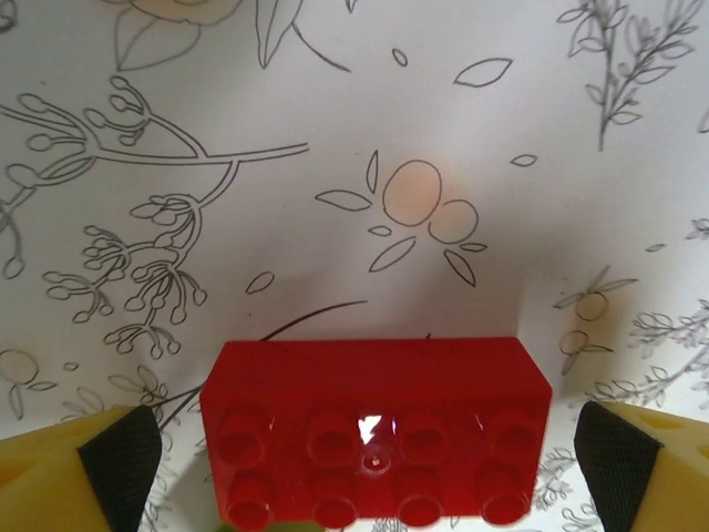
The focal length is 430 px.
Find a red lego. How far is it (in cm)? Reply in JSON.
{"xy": [414, 431], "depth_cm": 7.6}
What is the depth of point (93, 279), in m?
0.088
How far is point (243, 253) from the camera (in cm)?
8.6
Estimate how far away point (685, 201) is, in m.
0.084
